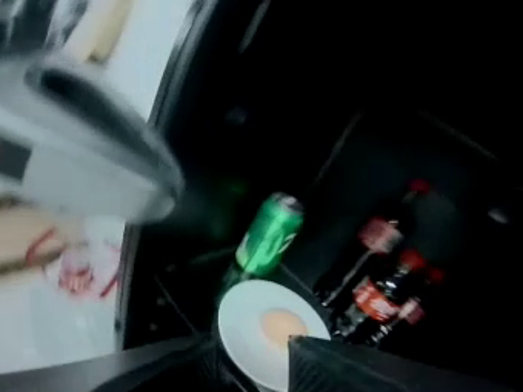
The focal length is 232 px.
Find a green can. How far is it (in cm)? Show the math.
Position in the image: (268, 232)
Edge pixels: (250, 224), (288, 247)
Span in the image = √((288 − 250)² + (247 − 224)²) = 44 px
True span ≈ 6.3 cm
Distance = focal length × true span ÷ span in the image = 232 × 6.3 ÷ 44 = 33.2 cm
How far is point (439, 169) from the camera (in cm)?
30.8
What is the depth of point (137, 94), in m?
0.987
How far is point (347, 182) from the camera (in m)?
0.402
